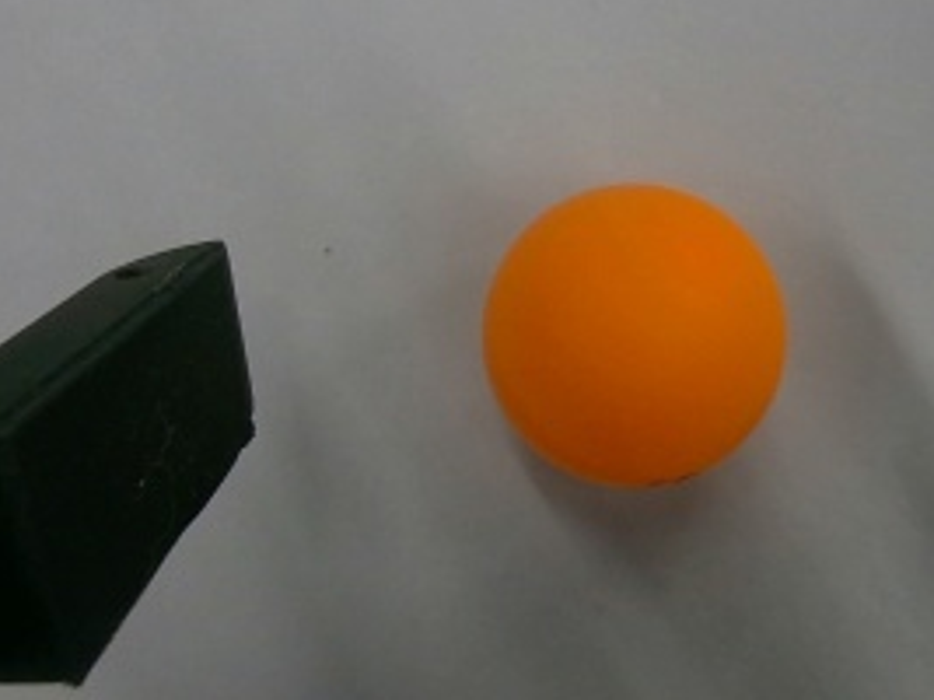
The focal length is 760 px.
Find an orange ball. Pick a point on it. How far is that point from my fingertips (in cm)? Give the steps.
Where the fingertips would meet: at (625, 323), depth ≈ 11.2 cm
Orange ball: at (634, 334), depth ≈ 8.8 cm
Ahead = object depth - fingertip depth = 8.8 - 11.2 = -2.4 cm
Right of the fingertips ≈ -0.1 cm
Down from the fingertips ≈ 0.0 cm
Total distance = √(ahead² + right² + down²) = √((-2.4)² + (-0.1)² + 0.0²) = 2.4 cm
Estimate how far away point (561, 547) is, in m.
0.122
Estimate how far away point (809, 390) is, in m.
0.122
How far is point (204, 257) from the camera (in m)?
0.083
